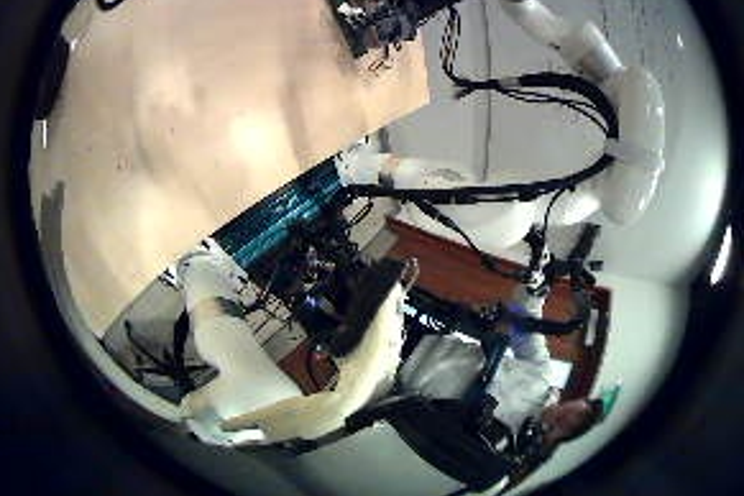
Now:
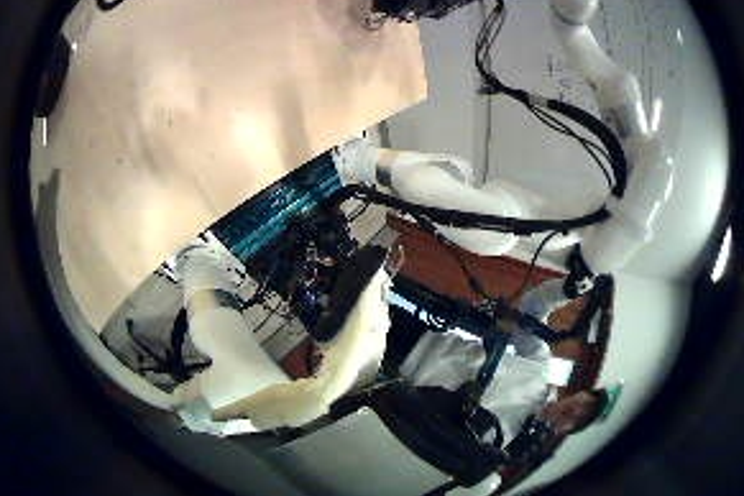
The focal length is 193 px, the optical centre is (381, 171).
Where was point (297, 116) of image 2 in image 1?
[299, 121]
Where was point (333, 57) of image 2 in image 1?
[335, 61]
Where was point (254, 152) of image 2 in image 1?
[256, 158]
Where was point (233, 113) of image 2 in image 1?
[235, 119]
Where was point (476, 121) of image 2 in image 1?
[476, 122]
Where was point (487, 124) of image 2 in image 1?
[486, 124]
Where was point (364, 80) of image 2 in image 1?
[363, 85]
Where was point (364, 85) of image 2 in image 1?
[364, 90]
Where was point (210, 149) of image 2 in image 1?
[211, 155]
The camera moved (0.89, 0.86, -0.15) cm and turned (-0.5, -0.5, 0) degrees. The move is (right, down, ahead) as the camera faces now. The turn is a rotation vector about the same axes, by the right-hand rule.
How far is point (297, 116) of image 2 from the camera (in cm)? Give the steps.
In image 1: (299, 121)
Lens distortion: small
Corrected for the turn = (299, 121) rotated by (0.5, 0.5, 0) degrees = (301, 119)
Disparity in x = 301 − 297 = 4 px, too small to triangulate
Depth by eye ≈ 35.5 cm
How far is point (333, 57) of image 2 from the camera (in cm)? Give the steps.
In image 1: (335, 61)
Lens distortion: too large to triangulate
Depth by eye ≈ 38.2 cm
